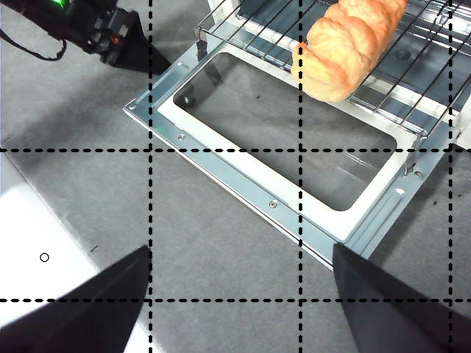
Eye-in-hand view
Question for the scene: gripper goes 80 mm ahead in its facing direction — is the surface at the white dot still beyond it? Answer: Yes
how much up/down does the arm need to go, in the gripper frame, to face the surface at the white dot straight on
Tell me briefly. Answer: Offset is 133 mm down.
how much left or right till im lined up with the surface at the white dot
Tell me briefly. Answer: Estimate: 204 mm left.
